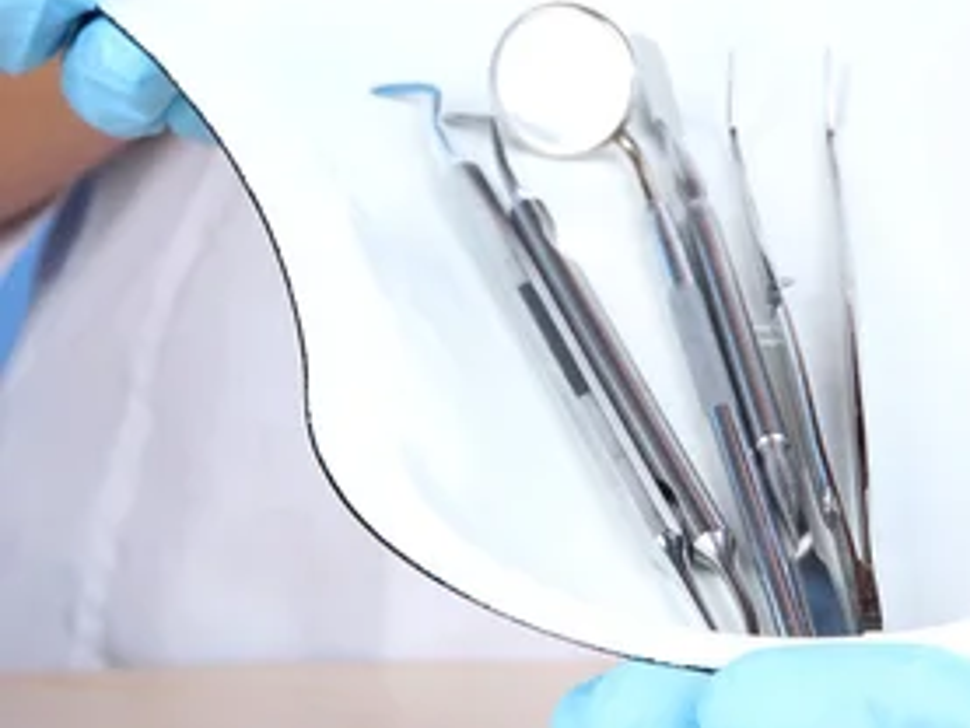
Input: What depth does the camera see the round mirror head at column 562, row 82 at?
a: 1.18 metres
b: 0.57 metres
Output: b: 0.57 metres
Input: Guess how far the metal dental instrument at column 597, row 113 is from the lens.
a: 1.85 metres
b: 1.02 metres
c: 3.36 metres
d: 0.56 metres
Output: d: 0.56 metres
